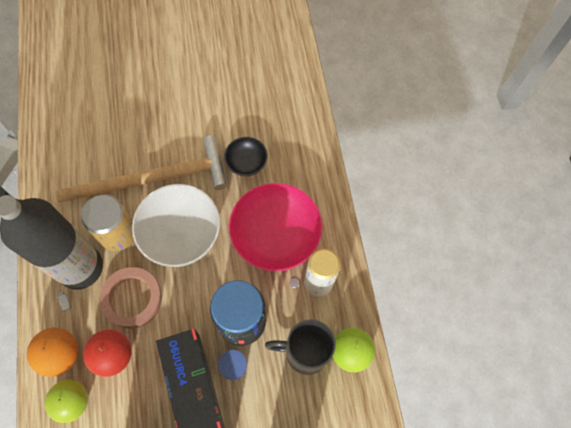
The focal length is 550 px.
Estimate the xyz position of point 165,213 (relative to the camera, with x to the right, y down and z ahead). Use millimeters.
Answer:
(-233, -1, 1065)

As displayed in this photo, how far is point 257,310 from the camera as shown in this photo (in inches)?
34.22

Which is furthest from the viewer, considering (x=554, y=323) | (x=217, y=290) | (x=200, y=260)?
(x=554, y=323)

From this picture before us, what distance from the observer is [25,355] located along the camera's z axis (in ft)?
3.19

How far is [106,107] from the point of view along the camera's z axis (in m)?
1.16

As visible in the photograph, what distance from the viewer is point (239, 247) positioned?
102.3 cm

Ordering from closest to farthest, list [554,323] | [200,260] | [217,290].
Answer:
[217,290] → [200,260] → [554,323]

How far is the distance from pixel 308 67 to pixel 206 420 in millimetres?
746

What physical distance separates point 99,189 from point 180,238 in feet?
0.61

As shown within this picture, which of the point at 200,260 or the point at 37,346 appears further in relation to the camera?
the point at 200,260

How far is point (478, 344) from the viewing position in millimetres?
1774

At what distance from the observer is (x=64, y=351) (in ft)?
3.00

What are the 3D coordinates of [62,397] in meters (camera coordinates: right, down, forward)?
(-0.363, 0.299, 0.890)

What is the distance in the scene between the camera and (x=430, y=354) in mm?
1759

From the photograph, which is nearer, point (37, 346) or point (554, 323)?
point (37, 346)

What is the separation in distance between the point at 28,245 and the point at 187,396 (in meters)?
0.34

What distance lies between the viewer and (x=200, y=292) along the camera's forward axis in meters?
1.02

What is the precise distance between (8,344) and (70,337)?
38.48 inches

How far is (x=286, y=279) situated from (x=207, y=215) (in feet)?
0.64

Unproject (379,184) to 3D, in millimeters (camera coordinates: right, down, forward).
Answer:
(331, -104, 1966)

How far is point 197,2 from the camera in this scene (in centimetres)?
126.3

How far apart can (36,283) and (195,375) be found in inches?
14.43
